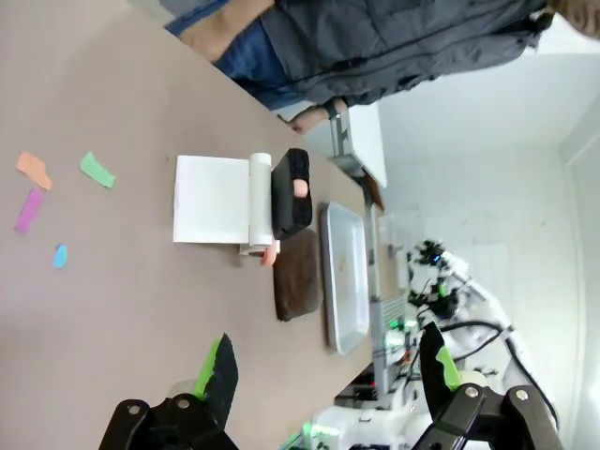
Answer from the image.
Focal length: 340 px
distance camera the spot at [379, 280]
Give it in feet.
Roughly 6.6 feet.

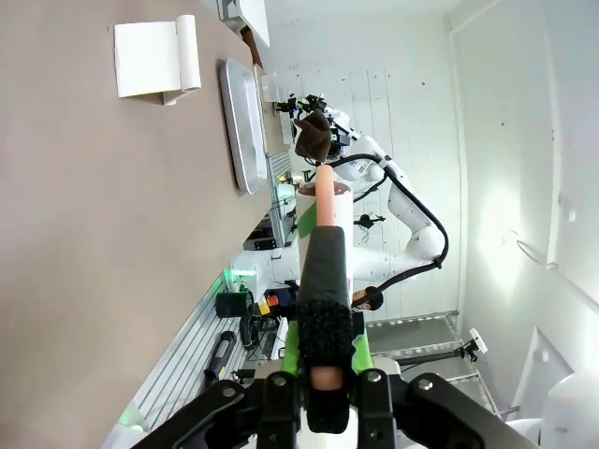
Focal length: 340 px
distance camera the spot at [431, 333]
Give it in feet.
Roughly 13.7 feet.

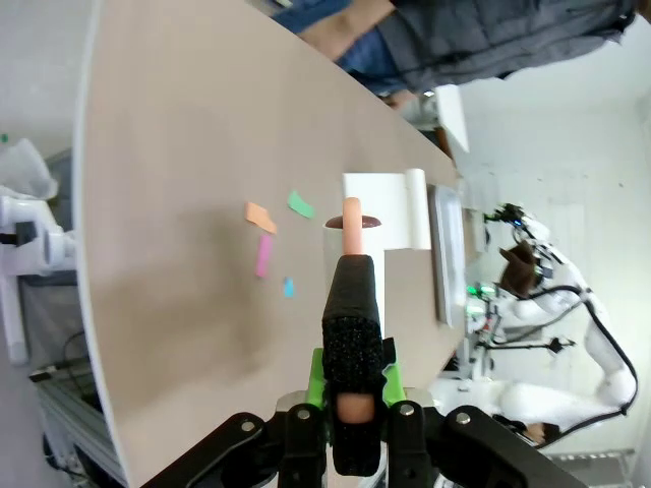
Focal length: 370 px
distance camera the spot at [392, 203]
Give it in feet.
Roughly 1.6 feet.

